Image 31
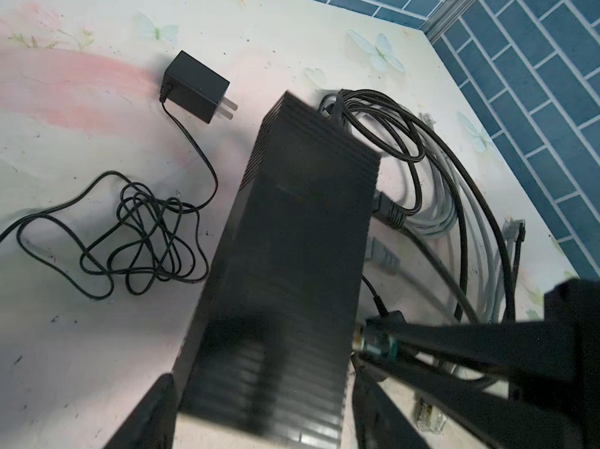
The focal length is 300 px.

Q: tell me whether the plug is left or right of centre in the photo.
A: Left.
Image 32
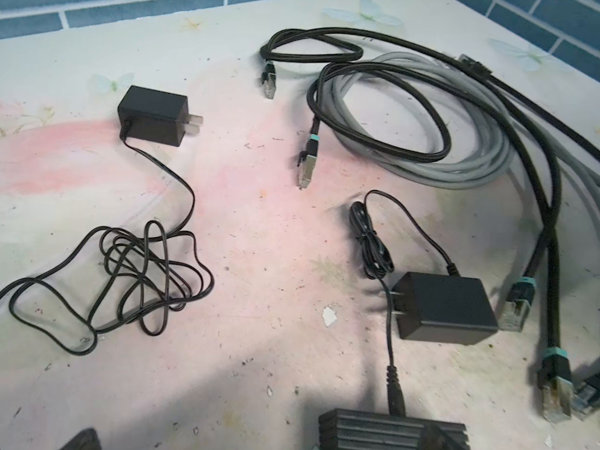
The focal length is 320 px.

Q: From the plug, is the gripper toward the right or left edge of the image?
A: Right.
